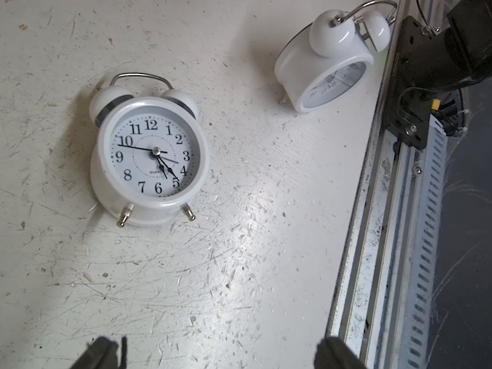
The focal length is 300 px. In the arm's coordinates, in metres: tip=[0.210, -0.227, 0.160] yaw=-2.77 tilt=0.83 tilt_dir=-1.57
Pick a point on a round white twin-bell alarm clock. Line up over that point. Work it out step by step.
Round white twin-bell alarm clock: pixel (326, 58)
Where the gripper would land: (147, 309)
Error right in the picture: about 0.126 m
Error up in the picture: about 0.189 m
Picture right, in the arm's axes = (cos(yaw), sin(yaw)) = (cos(-2.77), sin(-2.77)) = (-0.932, -0.363)
Picture up, in the arm's axes = (-sin(yaw), cos(yaw)) = (0.363, -0.932)
Move = error right * picture right + error up * picture up = 0.126 * (-0.932, -0.363) + 0.189 * (0.363, -0.932) = (-0.049, -0.222) m
Target = tip + move = (0.210, -0.227) + (-0.049, -0.222) = (0.161, -0.449) m
Length of the move = sqrt((-0.049)^2 + (-0.222)^2) = 0.227 m
Lined up to begin with (within 0.02 m)? 0.227 >= 0.02, so no
